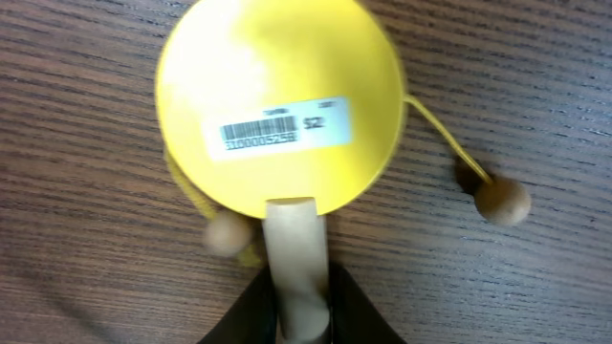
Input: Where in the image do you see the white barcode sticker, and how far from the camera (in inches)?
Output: x=280, y=128, 2.6 inches
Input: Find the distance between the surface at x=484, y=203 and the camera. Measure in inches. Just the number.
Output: 3.1
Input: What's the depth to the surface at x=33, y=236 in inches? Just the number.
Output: 3.6
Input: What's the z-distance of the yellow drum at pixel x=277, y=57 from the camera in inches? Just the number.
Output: 2.4
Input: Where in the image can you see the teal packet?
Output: Not visible.
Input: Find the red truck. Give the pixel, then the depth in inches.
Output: No red truck in this image.
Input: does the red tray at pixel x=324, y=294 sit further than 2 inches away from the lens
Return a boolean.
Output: Not visible.
